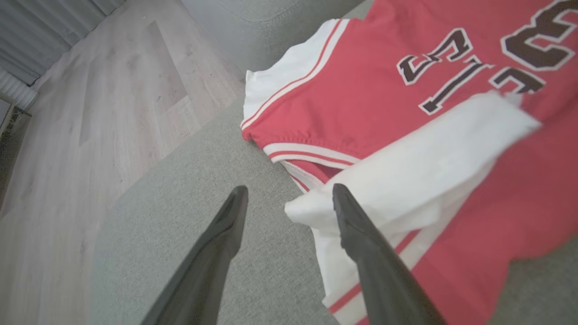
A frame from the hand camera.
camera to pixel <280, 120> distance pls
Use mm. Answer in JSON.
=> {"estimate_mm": 198}
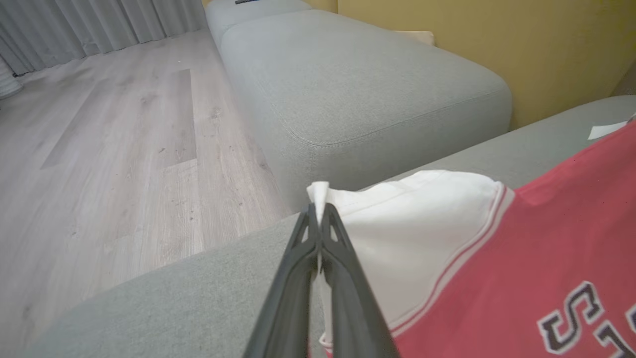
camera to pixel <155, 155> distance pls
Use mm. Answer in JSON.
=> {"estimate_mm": 1053}
